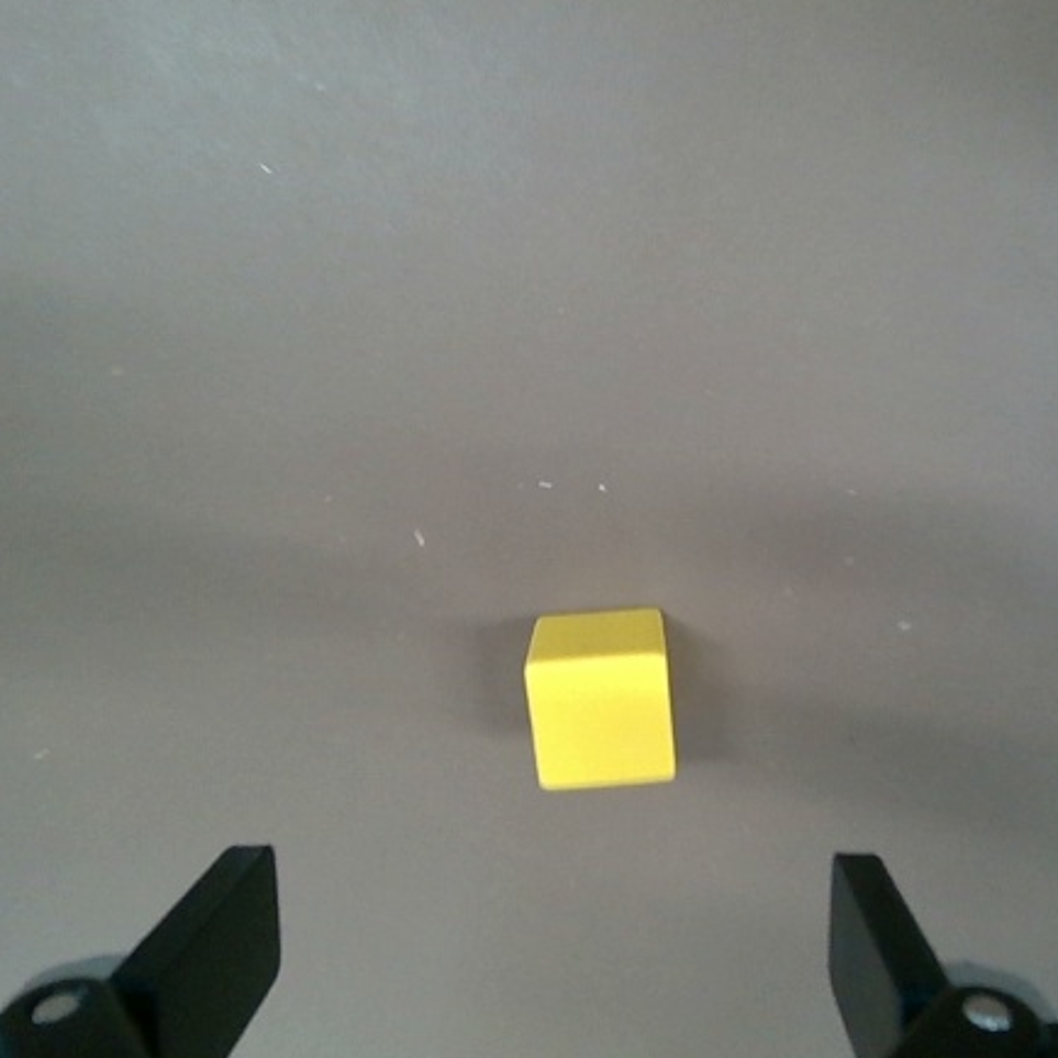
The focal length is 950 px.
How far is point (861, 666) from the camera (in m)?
0.378
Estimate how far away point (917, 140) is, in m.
0.325
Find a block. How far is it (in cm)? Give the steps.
Pixel: (600, 695)
Edge pixels: (592, 613), (606, 785)
Size in the image = sqrt((606 - 592)^2 + (785 - 613)^2) = 173 px
Actual size ≈ 6.5 cm
Distance = focal length * actual size / size in the image = 950 * 6.5 / 173 = 35.7 cm
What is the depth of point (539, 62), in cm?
32.1
